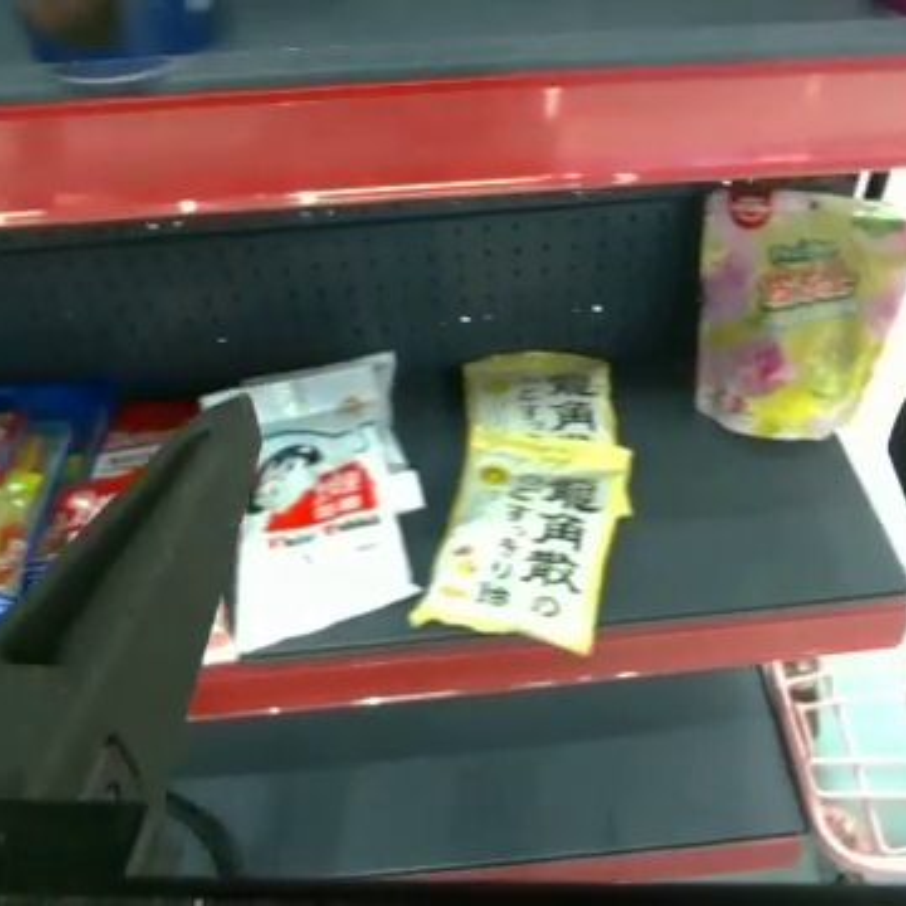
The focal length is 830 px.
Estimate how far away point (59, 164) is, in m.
0.291
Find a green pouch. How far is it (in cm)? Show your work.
Pixel: (801, 303)
Edge pixels: (787, 439), (815, 191)
Span in pixels = √((815 − 787)² + (439 − 191)²) = 250 px
Real span ≈ 20.5 cm
Distance = focal length × real span / span in pixels = 830 × 20.5 / 250 = 68.1 cm
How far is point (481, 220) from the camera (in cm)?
68.4
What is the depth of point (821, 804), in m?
0.902
